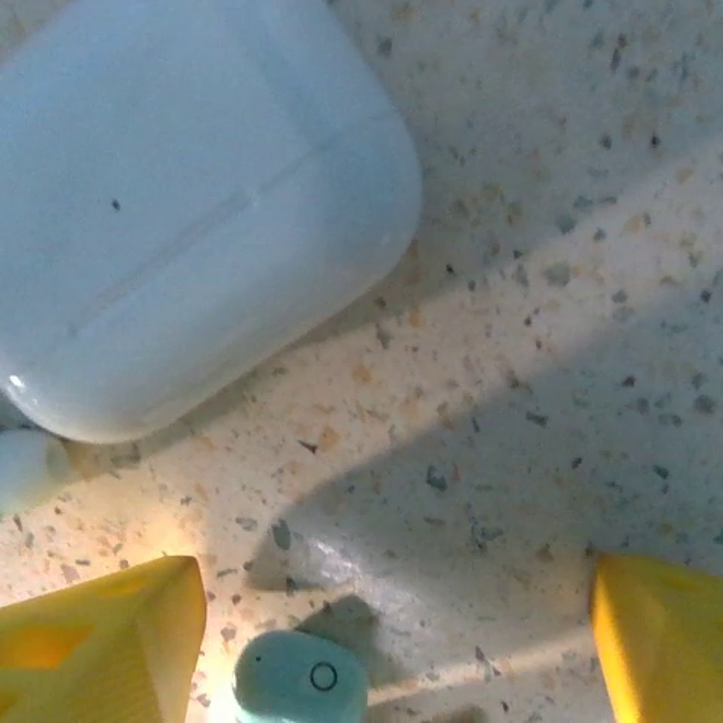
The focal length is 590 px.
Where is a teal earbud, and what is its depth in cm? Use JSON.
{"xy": [298, 678], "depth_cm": 8.8}
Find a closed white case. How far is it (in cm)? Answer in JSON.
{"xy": [160, 196], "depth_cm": 6.3}
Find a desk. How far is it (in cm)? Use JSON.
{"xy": [627, 271], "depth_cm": 8.1}
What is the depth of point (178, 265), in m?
0.064
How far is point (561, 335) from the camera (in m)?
0.084
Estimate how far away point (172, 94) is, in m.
0.061
